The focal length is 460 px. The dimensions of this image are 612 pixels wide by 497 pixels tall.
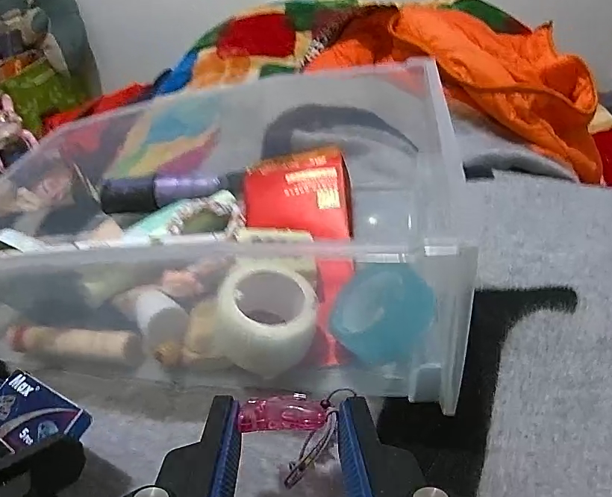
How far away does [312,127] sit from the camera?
26.5cm

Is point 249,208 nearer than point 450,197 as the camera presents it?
No

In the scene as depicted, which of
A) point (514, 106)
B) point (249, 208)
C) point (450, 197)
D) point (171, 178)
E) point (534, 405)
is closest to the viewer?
point (450, 197)

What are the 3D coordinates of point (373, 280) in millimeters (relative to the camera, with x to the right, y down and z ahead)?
(18, 8, 123)

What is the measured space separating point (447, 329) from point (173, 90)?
2.599ft

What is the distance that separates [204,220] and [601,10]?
1.890 meters

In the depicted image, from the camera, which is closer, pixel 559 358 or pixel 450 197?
pixel 450 197

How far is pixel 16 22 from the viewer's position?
1.489m

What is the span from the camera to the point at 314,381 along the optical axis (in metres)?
0.163

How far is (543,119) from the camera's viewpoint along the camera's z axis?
0.409m

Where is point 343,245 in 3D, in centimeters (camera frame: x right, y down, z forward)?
(1.0, -0.1, 11.9)

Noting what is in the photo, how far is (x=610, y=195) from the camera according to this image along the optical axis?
250mm

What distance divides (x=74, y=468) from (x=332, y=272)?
0.101 m

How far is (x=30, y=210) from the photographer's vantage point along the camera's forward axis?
266 mm

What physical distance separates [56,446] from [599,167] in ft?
1.953

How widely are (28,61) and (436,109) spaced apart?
76.13 inches

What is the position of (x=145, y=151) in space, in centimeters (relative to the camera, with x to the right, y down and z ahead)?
(-10.7, -6.7, 29.4)

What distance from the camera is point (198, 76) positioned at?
0.791m

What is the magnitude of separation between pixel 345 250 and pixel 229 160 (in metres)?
0.188

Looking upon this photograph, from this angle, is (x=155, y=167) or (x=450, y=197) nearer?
(x=450, y=197)

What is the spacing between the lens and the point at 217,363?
168 millimetres

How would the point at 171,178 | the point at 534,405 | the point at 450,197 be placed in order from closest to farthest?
1. the point at 450,197
2. the point at 534,405
3. the point at 171,178

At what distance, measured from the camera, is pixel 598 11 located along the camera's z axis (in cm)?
135.9
